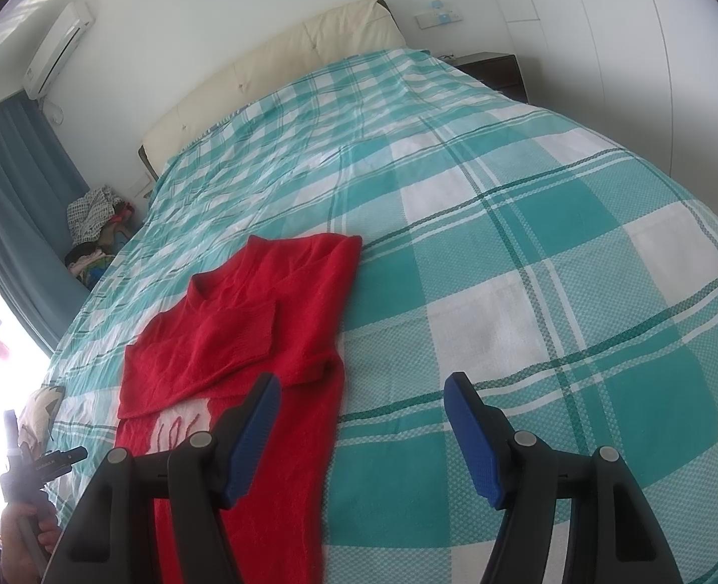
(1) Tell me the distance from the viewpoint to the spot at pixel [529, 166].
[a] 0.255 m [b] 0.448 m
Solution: a
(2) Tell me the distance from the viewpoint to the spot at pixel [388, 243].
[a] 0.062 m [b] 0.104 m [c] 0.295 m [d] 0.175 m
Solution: c
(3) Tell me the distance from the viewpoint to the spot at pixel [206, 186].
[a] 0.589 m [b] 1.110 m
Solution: b
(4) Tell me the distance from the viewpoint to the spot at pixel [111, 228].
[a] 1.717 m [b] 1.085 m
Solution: a
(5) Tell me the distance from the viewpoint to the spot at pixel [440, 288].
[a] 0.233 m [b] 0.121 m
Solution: a
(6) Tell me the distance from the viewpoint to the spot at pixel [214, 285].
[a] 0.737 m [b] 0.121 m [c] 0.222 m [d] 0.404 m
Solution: d
